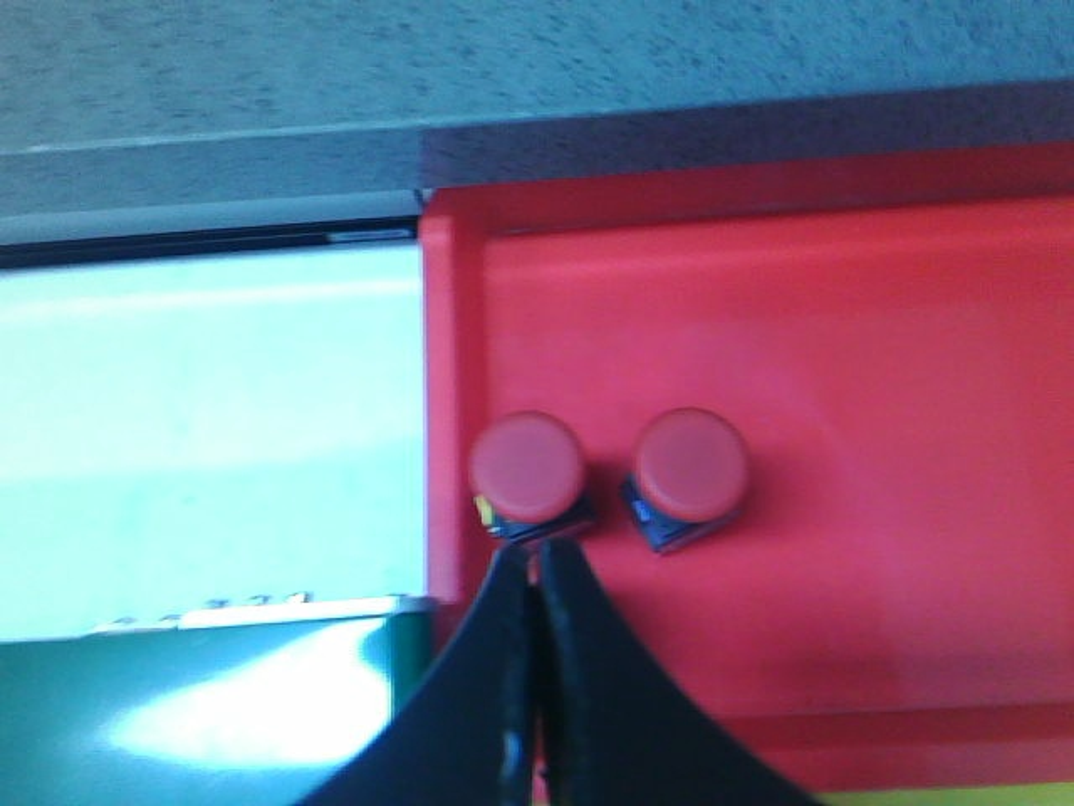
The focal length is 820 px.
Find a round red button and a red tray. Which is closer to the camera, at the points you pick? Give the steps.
Round red button: at (527, 465), depth ≈ 26.8 cm
Red tray: at (875, 628), depth ≈ 31.3 cm
Comparison: 26.8 < 31.3
Closer to the camera: round red button
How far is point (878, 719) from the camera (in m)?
0.296
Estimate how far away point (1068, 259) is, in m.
0.360
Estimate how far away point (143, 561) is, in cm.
34.5
